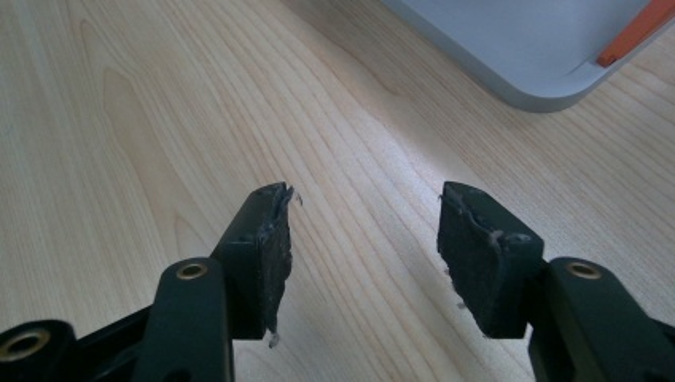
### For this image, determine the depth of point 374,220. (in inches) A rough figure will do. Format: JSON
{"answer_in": 6}

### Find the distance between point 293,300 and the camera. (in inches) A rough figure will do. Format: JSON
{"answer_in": 6}

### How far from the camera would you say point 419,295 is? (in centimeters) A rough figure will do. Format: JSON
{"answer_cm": 14}

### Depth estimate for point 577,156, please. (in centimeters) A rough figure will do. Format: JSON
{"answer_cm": 14}

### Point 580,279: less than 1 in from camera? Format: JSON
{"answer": false}

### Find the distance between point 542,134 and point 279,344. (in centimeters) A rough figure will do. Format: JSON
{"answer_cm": 15}

